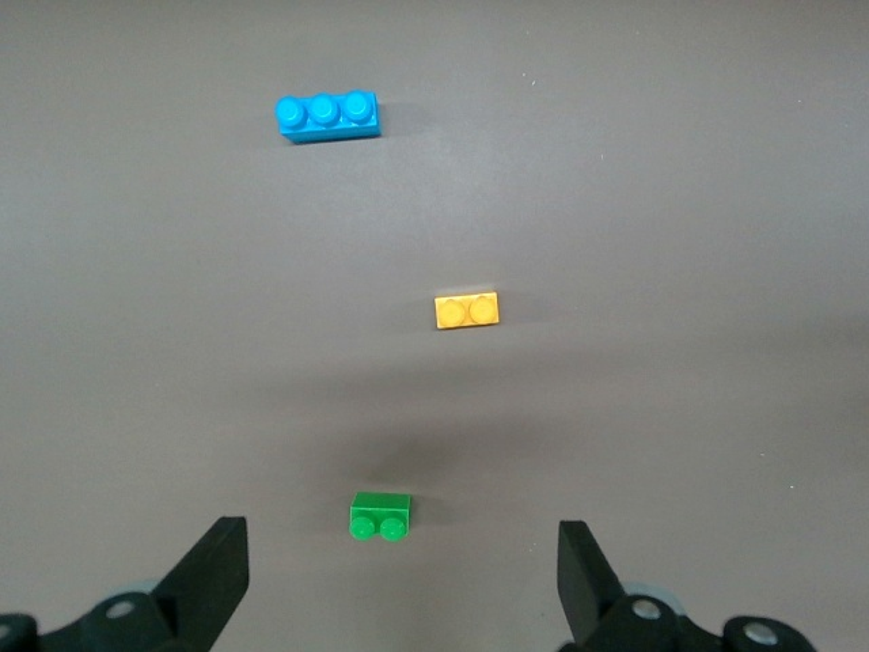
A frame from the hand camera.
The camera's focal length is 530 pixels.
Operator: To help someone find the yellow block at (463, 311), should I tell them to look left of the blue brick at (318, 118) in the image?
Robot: no
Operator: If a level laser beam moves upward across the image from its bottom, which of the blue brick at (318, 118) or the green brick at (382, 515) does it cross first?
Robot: the green brick
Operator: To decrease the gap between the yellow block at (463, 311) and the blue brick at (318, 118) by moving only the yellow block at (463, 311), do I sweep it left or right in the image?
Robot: left
